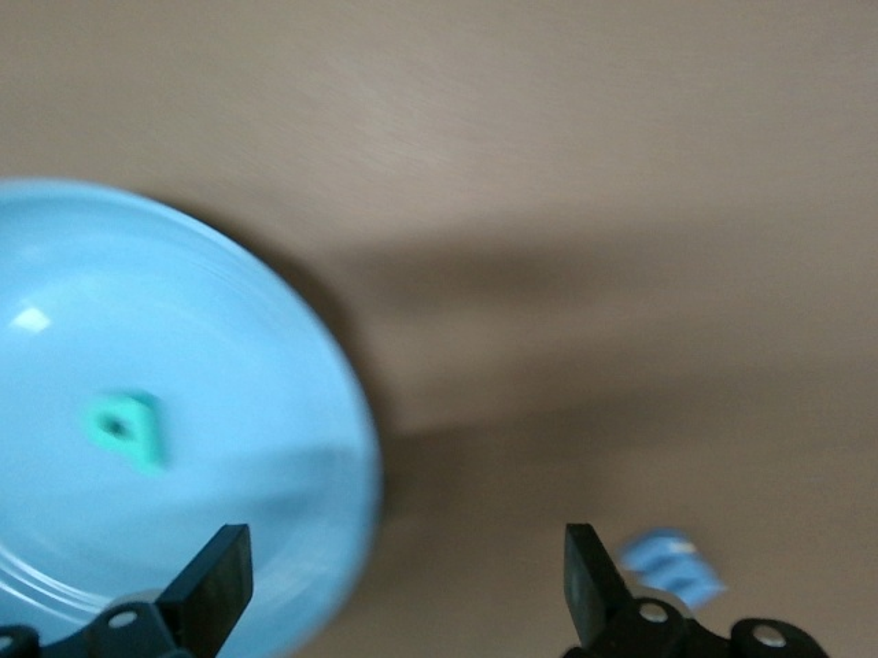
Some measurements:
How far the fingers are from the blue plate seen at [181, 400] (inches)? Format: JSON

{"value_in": 4}

